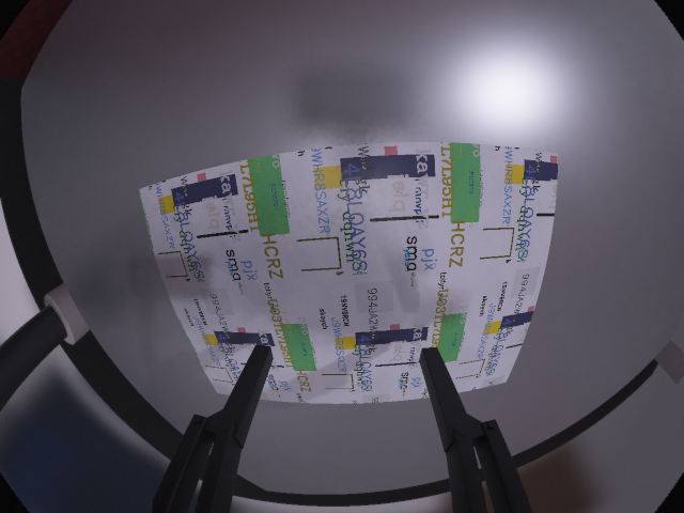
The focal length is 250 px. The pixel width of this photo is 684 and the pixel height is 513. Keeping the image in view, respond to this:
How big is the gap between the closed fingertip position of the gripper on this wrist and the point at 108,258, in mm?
230

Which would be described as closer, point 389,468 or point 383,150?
point 383,150

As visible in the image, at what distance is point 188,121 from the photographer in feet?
0.399

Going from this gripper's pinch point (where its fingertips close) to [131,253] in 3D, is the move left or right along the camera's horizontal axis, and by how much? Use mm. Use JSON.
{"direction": "left", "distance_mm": 179}

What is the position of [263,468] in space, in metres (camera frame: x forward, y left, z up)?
(0.302, 0.132, -0.357)

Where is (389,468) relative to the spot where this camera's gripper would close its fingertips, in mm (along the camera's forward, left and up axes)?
(134, -68, -253)

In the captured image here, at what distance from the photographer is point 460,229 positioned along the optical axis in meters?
0.140

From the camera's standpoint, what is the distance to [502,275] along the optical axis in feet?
0.489

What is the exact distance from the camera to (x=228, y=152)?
12.9cm

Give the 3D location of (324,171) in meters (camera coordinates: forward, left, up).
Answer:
(0.132, 0.010, 0.046)

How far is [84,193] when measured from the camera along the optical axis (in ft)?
0.461

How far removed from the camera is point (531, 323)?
0.538ft

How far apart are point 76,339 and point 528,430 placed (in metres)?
0.699

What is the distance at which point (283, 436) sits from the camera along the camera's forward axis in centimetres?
24.1

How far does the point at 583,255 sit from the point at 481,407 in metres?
0.184

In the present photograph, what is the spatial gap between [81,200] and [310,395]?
0.954ft

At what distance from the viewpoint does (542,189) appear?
125 millimetres

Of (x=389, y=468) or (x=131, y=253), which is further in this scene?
(x=389, y=468)

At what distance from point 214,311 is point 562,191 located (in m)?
0.271

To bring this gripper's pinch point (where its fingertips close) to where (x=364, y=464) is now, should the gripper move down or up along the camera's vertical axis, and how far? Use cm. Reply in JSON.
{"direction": "down", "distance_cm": 23.1}

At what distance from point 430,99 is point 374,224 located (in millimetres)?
79

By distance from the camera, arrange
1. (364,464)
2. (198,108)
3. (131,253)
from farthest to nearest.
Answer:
(364,464) > (131,253) > (198,108)

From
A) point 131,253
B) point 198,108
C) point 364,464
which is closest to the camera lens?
point 198,108

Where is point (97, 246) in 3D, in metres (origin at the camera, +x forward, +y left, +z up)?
(0.160, 0.234, 0.010)

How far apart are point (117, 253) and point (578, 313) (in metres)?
0.430

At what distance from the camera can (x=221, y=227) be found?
0.482ft

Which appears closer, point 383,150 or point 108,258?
point 383,150
